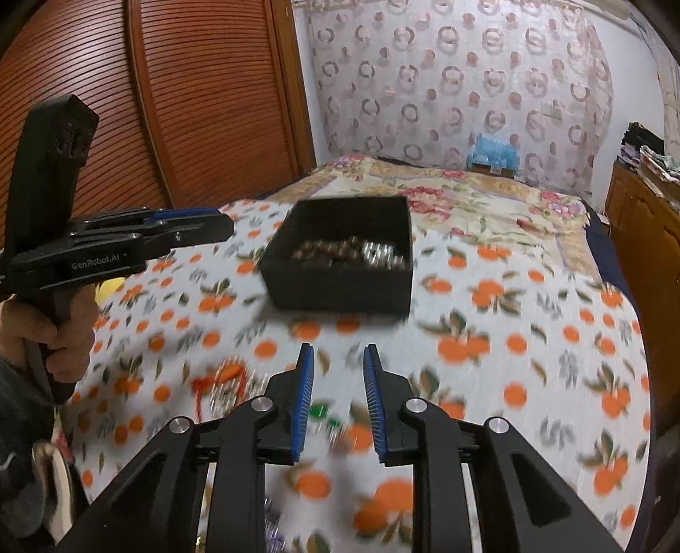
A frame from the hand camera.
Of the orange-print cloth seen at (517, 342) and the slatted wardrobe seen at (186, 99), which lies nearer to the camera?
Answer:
It's the orange-print cloth.
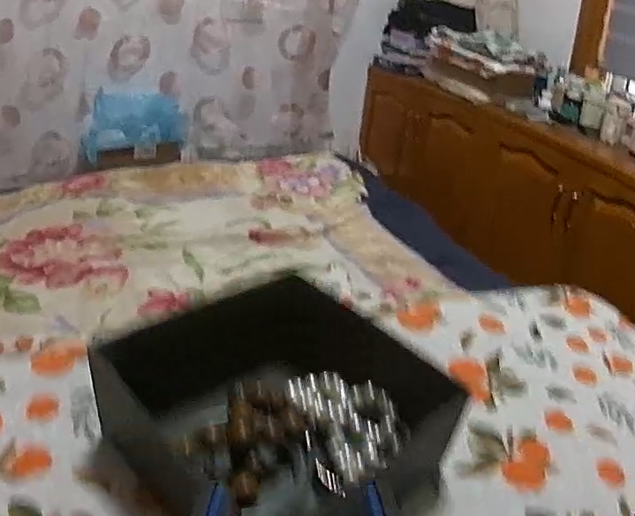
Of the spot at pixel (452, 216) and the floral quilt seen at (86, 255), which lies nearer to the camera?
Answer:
It's the floral quilt seen at (86, 255).
